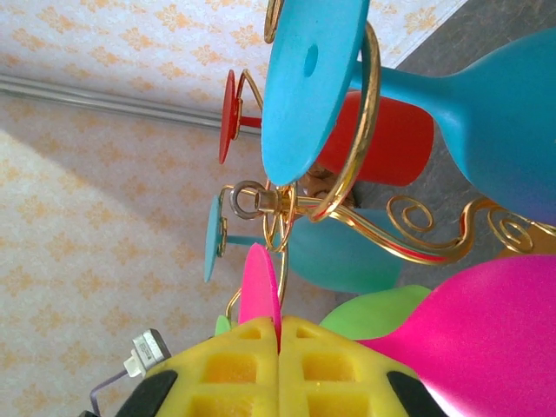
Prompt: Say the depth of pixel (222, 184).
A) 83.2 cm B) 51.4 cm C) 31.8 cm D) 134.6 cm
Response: A

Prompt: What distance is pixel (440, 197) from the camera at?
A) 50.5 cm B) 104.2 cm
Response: A

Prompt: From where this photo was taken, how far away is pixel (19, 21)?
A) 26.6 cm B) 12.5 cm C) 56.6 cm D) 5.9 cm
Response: C

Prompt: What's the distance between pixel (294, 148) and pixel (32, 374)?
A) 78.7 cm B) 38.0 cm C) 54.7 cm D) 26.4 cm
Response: A

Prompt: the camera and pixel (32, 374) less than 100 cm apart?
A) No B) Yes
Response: B

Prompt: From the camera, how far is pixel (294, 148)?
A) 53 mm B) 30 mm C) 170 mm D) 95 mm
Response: D

